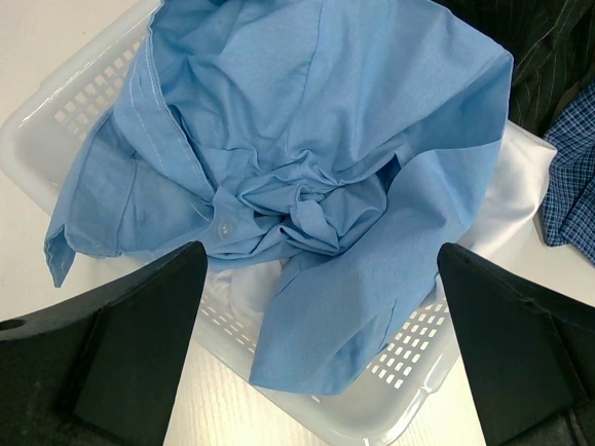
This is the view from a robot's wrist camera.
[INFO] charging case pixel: no charging case in this image
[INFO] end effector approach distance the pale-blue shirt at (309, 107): 14.2 cm
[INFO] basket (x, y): (62, 118)
